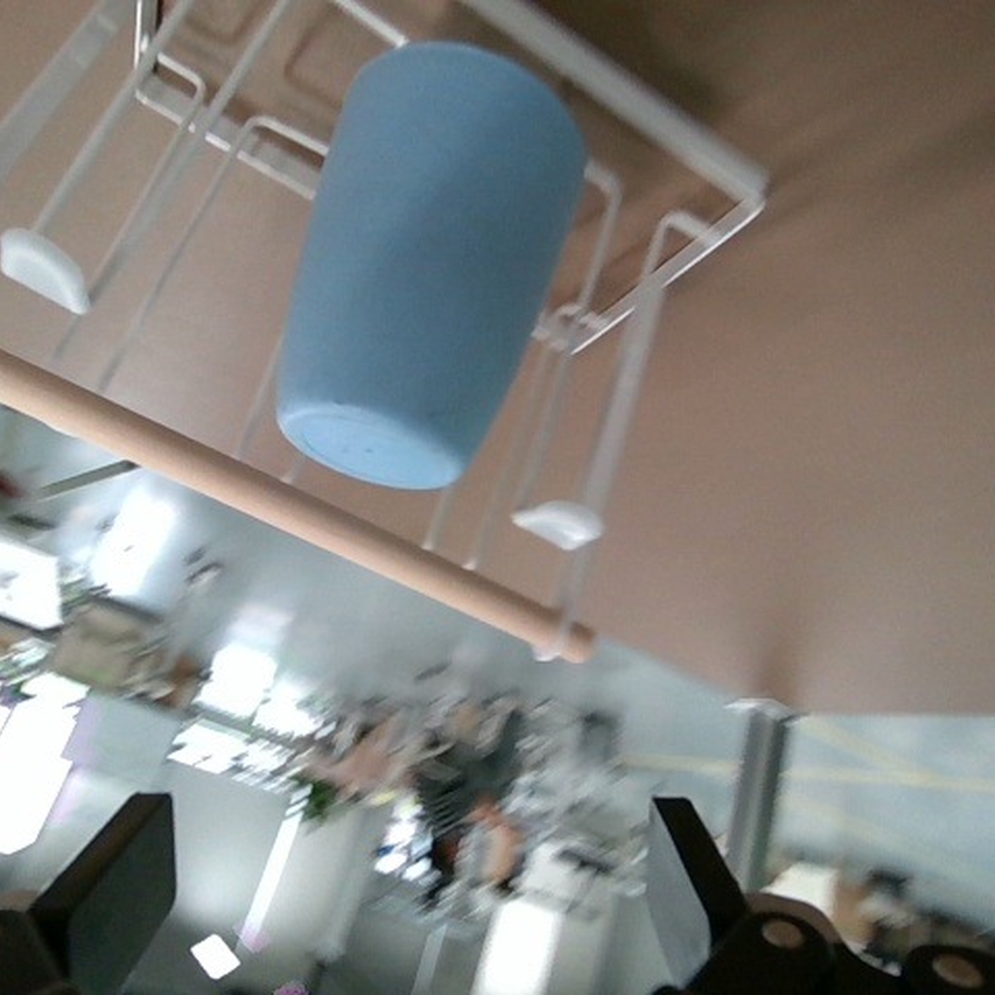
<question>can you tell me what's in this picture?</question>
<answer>a blue cup sits in a white wire rack with a wooden rod along it, seen at a tilt with gripper fingers at the bottom and a blurry, cluttered room behind.</answer>
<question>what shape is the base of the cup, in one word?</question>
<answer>round</answer>
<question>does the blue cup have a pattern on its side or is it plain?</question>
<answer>its side is plain blue with no pattern.</answer>
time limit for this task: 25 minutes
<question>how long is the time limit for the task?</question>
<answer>25 minutes</answer>
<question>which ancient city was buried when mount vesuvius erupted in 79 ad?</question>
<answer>pompeii was buried by the eruption, along with nearby herculaneum.</answer>
<question>For this image, determine the depth of the wooden dowel seen at (191,467). I need it in centimeters. Answer in JSON.</question>
<answer>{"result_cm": 23}</answer>
